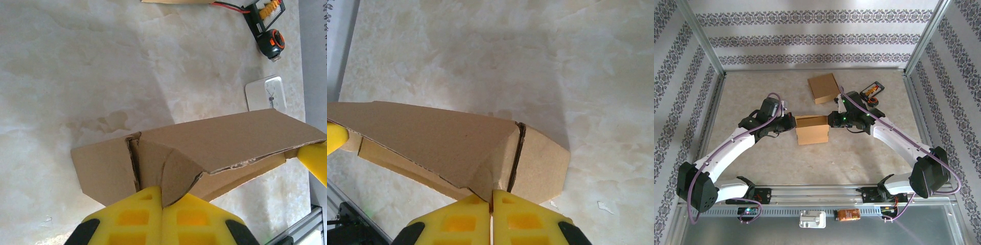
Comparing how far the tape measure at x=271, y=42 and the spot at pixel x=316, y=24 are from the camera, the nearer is the tape measure at x=271, y=42.
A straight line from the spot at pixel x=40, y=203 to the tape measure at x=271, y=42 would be 48.9 cm long.
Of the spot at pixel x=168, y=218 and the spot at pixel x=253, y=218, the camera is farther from the spot at pixel x=253, y=218.
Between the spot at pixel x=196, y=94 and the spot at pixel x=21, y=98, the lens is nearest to the spot at pixel x=21, y=98.
